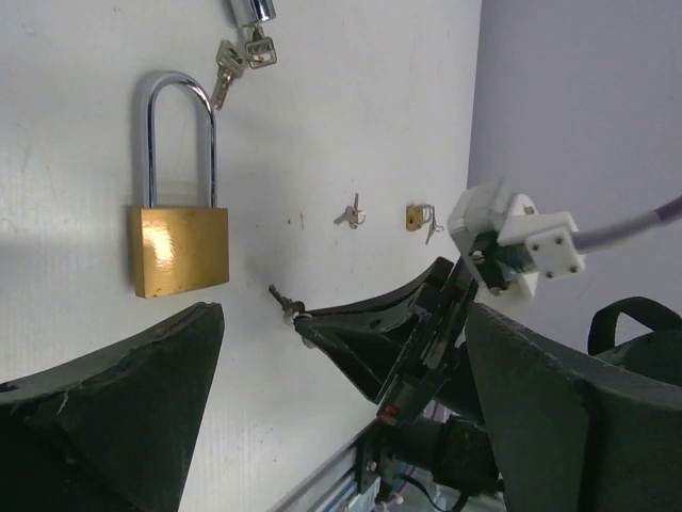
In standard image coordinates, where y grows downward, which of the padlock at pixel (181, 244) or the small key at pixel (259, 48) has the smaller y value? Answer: the small key
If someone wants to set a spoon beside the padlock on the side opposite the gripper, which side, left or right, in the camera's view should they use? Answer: left
